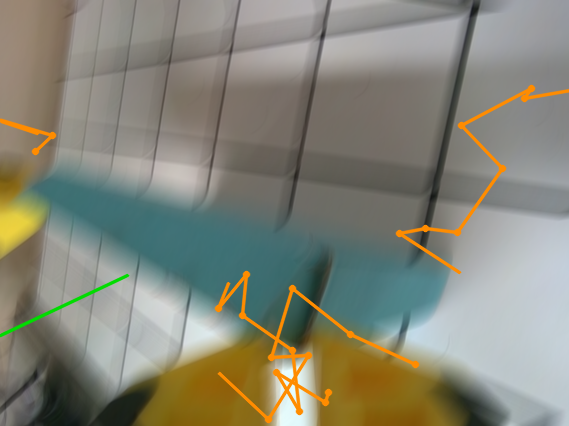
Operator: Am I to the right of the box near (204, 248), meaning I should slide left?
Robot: yes
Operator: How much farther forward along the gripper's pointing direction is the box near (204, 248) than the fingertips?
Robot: roughly 3.0 cm
